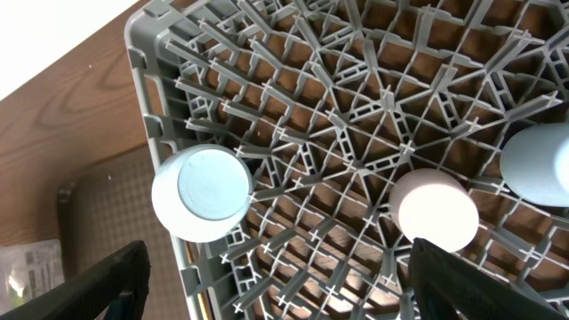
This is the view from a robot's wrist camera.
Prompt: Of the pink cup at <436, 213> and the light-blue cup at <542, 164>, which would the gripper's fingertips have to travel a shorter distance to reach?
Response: the pink cup

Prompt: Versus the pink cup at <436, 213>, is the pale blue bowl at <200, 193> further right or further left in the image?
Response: left

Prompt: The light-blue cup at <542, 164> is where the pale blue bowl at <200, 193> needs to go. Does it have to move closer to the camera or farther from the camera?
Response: closer

